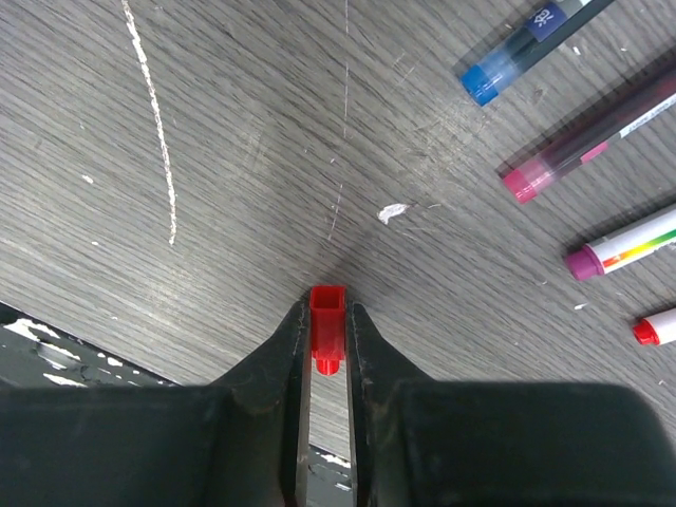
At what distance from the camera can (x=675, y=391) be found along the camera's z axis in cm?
17.3

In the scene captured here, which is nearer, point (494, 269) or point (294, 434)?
point (294, 434)

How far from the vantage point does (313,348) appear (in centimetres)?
13.8

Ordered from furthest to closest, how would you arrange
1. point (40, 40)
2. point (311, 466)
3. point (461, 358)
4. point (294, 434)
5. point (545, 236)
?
point (311, 466) → point (461, 358) → point (545, 236) → point (40, 40) → point (294, 434)

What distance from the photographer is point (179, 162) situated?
0.121m

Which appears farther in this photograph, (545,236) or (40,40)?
(545,236)

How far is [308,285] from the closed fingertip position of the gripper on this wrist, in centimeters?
1.1

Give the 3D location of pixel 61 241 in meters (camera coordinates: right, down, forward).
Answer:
(-0.090, -0.006, 0.137)

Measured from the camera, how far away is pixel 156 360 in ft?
0.546

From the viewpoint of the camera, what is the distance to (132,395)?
0.034 meters

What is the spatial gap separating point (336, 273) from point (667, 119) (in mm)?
104

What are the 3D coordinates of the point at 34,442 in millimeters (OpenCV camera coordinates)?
(-23, 14, 32)

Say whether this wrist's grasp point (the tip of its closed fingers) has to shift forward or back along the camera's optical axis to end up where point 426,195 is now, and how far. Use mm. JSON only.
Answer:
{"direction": "back", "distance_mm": 24}

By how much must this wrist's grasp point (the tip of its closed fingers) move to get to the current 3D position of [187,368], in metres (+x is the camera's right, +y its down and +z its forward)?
(-0.057, 0.027, 0.019)

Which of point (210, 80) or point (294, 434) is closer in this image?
point (294, 434)

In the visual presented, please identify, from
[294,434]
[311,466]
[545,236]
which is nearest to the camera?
[294,434]

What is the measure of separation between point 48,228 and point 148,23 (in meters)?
0.075

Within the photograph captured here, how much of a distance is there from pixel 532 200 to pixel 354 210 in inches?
2.15

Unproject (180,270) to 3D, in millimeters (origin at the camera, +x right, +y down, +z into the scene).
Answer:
(-52, 4, 142)

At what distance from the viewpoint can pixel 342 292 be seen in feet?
0.455

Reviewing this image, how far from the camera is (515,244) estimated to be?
0.135 m

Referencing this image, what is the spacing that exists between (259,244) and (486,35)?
87 millimetres

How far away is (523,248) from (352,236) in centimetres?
5.6

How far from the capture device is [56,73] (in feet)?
0.355

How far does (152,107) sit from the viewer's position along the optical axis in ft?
0.370

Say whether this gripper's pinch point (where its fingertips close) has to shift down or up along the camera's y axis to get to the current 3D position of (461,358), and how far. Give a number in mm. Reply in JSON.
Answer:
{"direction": "down", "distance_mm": 22}
